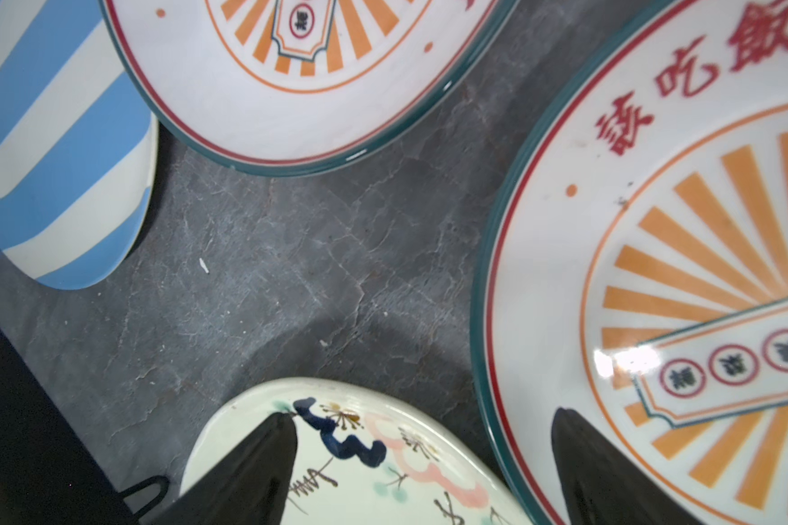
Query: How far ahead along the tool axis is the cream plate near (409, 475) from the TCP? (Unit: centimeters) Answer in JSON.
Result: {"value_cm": 1.7}
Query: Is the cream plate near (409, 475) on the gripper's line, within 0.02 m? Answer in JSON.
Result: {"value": false}
